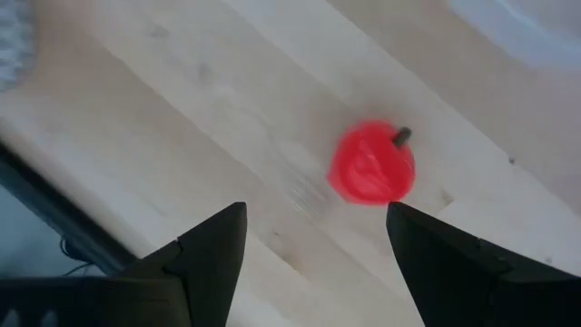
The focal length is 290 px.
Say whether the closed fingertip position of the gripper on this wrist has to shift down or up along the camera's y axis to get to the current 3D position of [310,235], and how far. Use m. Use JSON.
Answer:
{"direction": "down", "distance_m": 0.040}

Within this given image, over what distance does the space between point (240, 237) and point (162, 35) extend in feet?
0.67

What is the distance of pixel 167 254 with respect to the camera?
0.07 m

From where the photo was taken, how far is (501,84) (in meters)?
0.19

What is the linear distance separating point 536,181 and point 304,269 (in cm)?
18.7

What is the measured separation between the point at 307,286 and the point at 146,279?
0.23 m

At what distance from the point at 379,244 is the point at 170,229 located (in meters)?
0.19

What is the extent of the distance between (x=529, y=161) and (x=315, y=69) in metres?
0.16

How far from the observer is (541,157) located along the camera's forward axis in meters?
0.20

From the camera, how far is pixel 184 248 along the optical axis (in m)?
0.07

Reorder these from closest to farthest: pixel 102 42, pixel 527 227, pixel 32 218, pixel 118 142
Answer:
pixel 527 227
pixel 102 42
pixel 118 142
pixel 32 218

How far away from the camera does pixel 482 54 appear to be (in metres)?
0.19

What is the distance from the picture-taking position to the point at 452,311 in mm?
71

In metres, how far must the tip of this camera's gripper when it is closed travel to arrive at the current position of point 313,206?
0.14

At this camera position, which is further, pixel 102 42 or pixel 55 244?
pixel 55 244

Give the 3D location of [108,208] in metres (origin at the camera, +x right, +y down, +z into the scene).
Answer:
(-0.183, 0.042, 0.289)

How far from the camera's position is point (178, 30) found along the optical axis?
22.8 centimetres

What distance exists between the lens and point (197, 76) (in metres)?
0.23

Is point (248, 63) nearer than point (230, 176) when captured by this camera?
Yes

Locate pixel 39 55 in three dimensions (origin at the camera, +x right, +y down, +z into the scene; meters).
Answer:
(-0.225, -0.098, 0.258)

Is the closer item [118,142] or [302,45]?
[302,45]

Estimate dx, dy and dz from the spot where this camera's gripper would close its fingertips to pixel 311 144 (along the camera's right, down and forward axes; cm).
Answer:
(0.5, -3.6, 12.1)

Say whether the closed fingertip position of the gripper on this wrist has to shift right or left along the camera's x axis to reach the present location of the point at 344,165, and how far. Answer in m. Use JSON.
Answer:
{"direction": "right", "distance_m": 0.022}

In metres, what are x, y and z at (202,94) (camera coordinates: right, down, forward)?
(-0.073, -0.058, 0.238)

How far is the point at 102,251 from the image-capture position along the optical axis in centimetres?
28.6

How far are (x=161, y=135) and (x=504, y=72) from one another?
0.865 ft

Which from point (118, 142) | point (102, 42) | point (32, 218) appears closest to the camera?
point (102, 42)
